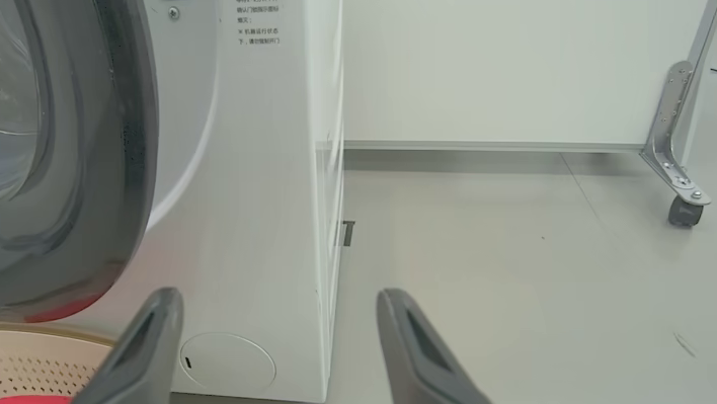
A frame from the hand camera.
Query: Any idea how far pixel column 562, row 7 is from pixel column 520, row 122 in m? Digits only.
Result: 0.196
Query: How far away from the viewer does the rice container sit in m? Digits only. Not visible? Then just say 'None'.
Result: None
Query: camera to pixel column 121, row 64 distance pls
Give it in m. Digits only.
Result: 0.233
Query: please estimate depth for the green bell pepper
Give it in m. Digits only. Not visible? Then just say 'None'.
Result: None
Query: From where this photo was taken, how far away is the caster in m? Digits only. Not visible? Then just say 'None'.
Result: 0.905
